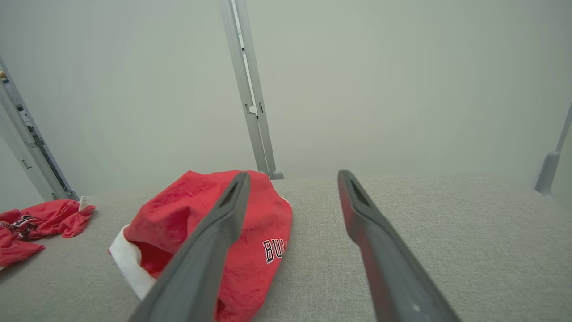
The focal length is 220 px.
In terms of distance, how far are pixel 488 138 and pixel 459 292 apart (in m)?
0.704

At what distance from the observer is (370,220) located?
0.080m

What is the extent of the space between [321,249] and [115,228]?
392 mm

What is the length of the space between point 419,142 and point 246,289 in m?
0.738

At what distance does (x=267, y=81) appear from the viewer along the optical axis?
0.742 m

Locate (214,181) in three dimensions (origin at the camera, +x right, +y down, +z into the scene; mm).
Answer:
(-75, 23, 232)

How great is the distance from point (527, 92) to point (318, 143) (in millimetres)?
641

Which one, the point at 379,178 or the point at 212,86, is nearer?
the point at 379,178

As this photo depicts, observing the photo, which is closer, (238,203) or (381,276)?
(381,276)

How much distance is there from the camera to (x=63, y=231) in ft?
1.392

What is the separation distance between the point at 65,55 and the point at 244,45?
2.402 feet

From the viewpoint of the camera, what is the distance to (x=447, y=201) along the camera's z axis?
353 millimetres

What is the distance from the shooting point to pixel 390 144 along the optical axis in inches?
29.78

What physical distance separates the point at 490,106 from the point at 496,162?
0.199 metres

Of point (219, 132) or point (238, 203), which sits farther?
point (219, 132)

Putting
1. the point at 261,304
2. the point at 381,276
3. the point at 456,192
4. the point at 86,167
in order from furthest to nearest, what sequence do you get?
the point at 86,167 > the point at 456,192 > the point at 261,304 > the point at 381,276

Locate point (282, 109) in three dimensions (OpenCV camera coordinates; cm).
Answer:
(-1.4, -17.6, 77.2)

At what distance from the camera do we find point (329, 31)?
65.4 cm

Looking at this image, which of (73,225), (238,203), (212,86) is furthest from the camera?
(212,86)

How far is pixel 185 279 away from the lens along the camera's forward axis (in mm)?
60

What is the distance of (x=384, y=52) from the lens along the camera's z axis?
0.649 metres

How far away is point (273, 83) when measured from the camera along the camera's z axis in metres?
0.743

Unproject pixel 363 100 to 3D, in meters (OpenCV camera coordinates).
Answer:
(0.249, -0.191, 0.715)
